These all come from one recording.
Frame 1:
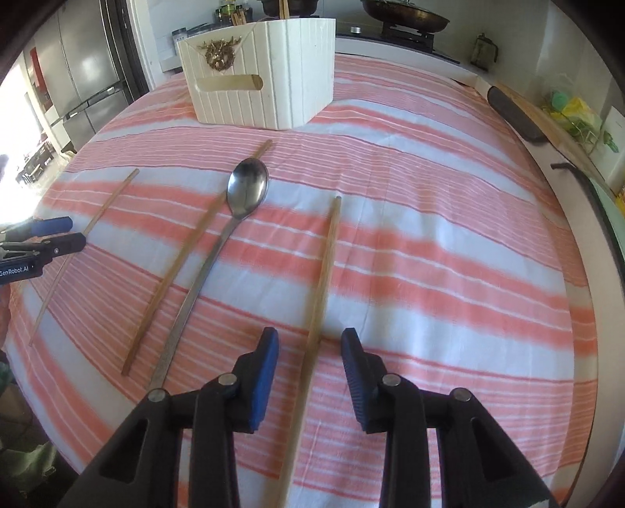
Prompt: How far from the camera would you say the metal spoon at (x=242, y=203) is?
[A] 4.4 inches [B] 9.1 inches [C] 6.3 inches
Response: C

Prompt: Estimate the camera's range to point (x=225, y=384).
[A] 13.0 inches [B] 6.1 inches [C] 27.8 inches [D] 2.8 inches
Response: D

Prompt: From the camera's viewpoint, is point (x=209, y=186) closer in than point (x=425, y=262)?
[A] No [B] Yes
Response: A

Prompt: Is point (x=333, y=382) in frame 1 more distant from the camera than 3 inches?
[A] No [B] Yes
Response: B

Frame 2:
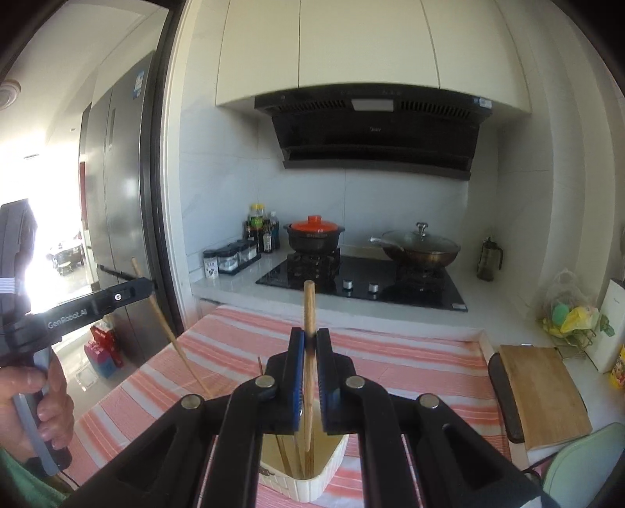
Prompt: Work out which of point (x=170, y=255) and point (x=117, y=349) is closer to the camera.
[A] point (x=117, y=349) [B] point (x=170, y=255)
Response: B

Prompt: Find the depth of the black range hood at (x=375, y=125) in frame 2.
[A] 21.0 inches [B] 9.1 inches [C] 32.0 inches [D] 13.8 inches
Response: C

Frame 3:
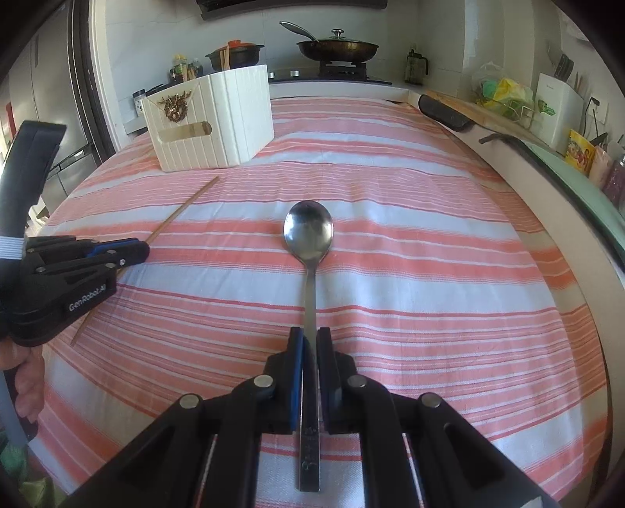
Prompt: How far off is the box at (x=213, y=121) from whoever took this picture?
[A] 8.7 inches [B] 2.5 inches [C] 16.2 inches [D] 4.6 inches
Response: A

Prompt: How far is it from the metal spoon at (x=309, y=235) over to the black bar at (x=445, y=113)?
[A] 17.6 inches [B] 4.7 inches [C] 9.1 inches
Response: A

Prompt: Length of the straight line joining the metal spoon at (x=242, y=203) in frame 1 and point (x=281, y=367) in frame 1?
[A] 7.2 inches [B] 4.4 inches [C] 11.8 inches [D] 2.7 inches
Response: B

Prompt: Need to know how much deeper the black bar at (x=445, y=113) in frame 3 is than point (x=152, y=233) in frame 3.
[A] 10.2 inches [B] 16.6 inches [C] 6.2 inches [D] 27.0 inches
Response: C

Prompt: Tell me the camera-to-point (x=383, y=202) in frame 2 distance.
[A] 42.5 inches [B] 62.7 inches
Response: A

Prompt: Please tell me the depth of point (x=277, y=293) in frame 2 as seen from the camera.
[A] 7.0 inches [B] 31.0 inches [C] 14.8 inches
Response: B

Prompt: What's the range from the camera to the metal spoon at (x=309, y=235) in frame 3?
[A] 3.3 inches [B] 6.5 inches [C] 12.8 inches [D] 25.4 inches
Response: B

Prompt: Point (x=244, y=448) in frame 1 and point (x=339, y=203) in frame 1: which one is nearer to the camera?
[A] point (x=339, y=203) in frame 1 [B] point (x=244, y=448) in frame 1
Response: B

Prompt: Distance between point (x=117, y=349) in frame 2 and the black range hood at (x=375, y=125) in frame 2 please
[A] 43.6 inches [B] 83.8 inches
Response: B

